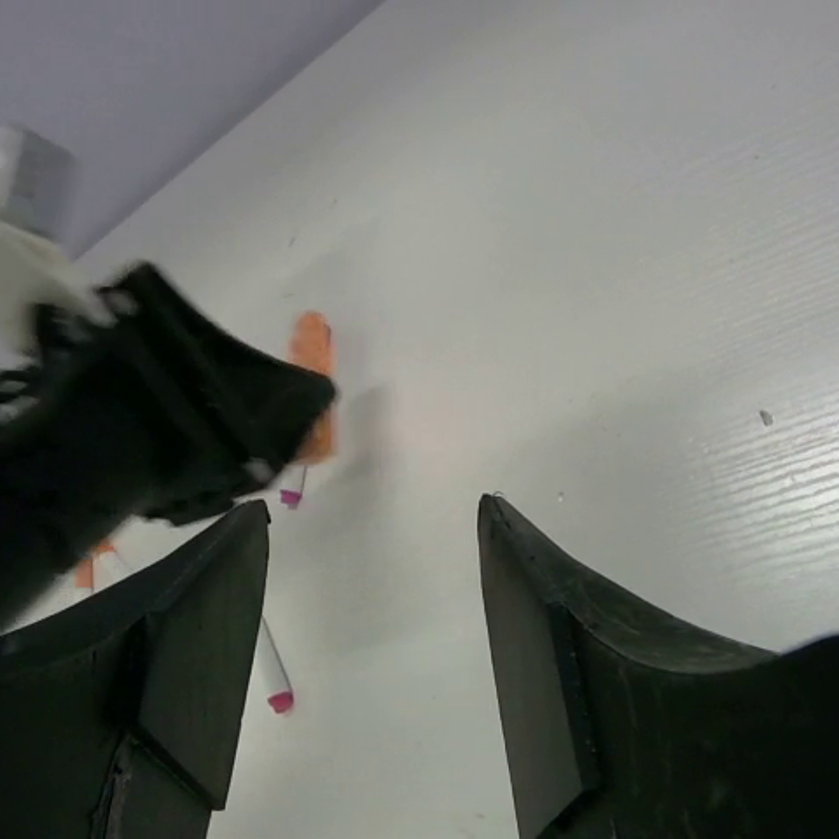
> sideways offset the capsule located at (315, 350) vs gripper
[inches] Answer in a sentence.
Lining my fingers up with the capsule located at (315, 350) takes a sideways move of 1.8 inches left.
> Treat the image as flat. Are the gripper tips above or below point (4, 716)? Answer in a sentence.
The gripper tips appear above point (4, 716) in the image.
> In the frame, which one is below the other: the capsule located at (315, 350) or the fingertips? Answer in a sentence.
The fingertips appear below the capsule located at (315, 350) in the frame.
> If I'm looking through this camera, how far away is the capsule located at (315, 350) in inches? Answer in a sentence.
Looking through the camera, the capsule located at (315, 350) is about 17.3 inches away.
